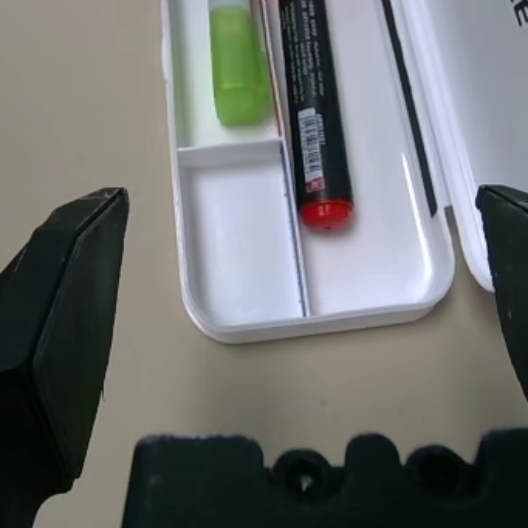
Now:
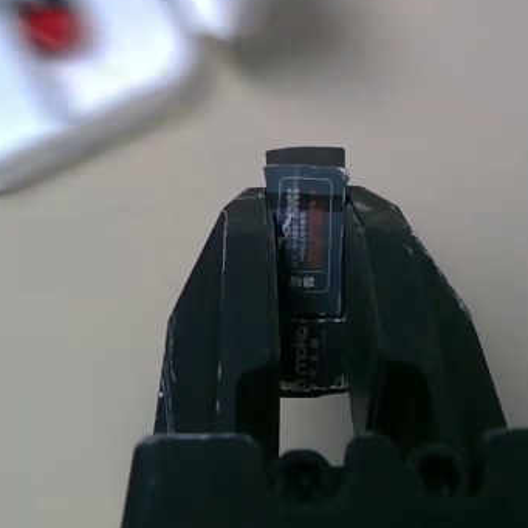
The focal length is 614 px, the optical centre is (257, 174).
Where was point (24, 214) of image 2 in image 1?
[244, 376]
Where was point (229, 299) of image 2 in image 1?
on the gripper
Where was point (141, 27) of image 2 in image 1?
[405, 237]
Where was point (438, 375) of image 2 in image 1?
on the gripper
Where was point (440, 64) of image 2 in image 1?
out of view
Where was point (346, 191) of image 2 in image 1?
on the gripper
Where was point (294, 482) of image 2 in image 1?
on the gripper
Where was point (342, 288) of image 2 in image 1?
on the gripper
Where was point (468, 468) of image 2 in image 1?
on the gripper
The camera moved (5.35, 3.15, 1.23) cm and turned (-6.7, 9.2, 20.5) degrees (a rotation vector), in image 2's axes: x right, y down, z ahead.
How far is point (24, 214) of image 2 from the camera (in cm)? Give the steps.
Match in image 1: (244, 376)
Lens distortion: small
Without the rotation = (244, 376) rotated by (6.7, -9.2, -20.5) degrees = (206, 311)
Disparity in x = 206 - 24 = 182 px
Pixels from centre = 206 - 257 = -51 px
Depth = (focal length * move right - pixels from centre * move ahead) / disparity = (614 * 5.35 - (-51) * 1.23) / 182 = (3284.9 - (-62.73)) / 182 = 3347.63 / 182 = 18.4 cm
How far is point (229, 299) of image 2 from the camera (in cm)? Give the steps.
Match in image 1: it moves with the camera, so can't triangulate
Depth: about 8.7 cm
